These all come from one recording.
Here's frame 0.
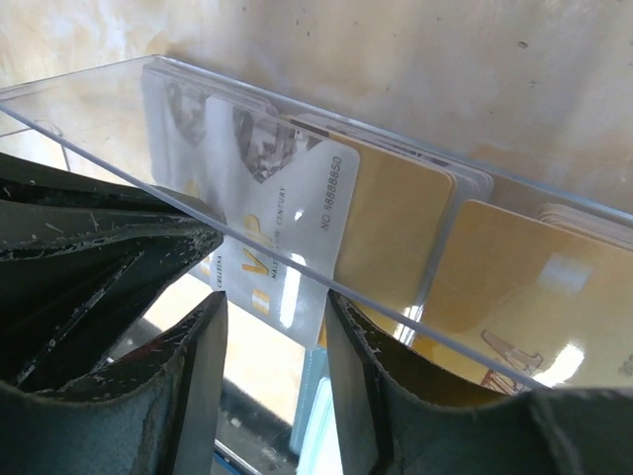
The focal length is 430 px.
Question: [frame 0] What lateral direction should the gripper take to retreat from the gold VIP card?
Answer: Left

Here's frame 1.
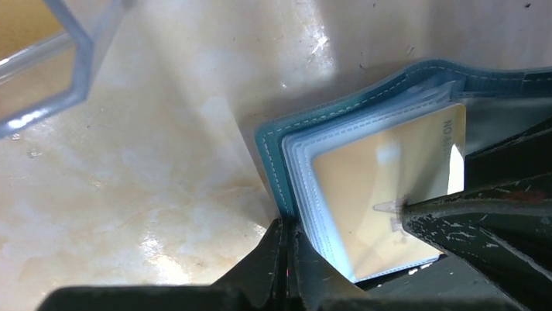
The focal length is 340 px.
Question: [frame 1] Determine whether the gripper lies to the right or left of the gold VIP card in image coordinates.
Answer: Left

